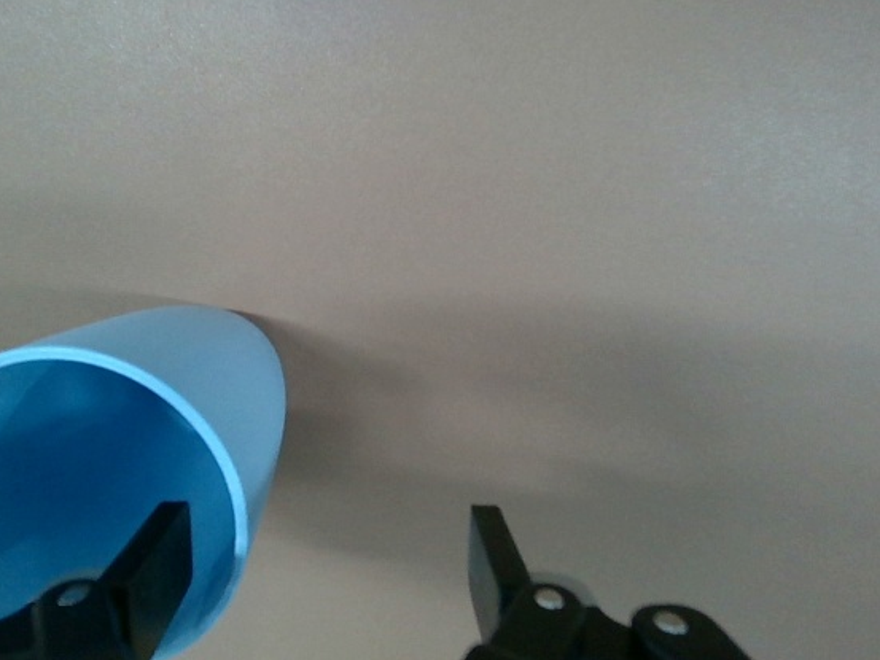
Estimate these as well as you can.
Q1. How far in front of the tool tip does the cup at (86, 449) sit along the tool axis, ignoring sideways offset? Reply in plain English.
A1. Along where the gripper points, the separation between its tips and the cup at (86, 449) is 3.2 cm.

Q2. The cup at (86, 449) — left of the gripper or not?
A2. Yes.

